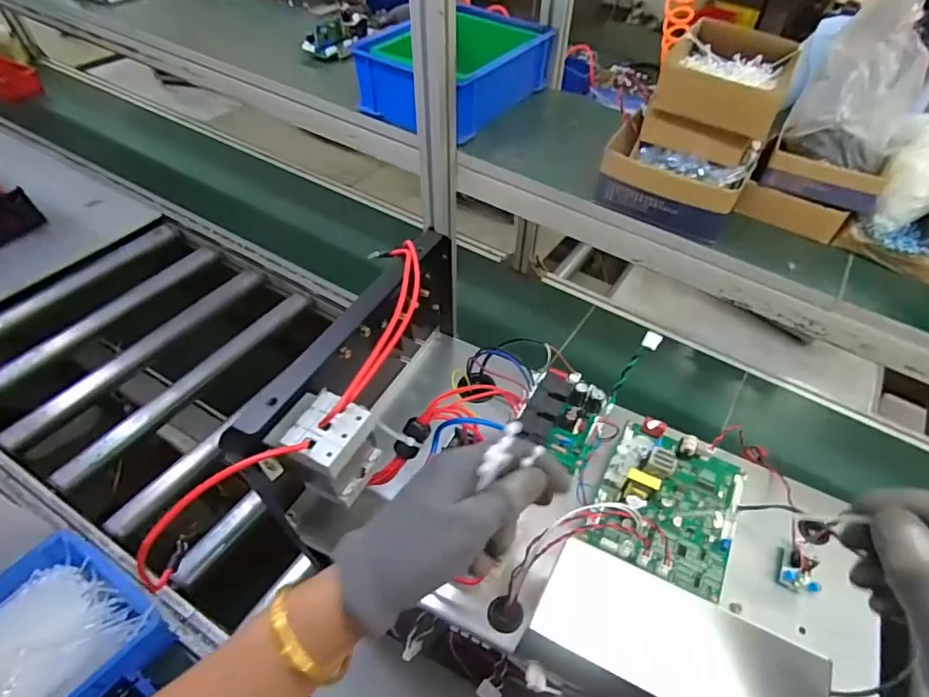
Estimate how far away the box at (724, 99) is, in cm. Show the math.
Edge pixels: (745, 29), (708, 160)
Physical size: about 17.6 cm
Apparent size = sqrt((745 - 708)^2 + (160 - 29)^2) = 136 px
Focal length: about 490 px
Distance = focal length * physical size / apparent size = 490 * 17.6 / 136 = 63.4 cm
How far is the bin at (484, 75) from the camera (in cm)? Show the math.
Edge pixels: (351, 57), (551, 57)
Physical size: about 31.3 cm
Apparent size = 551 - 351 = 200 px
Distance = focal length * physical size / apparent size = 490 * 31.3 / 200 = 76.7 cm
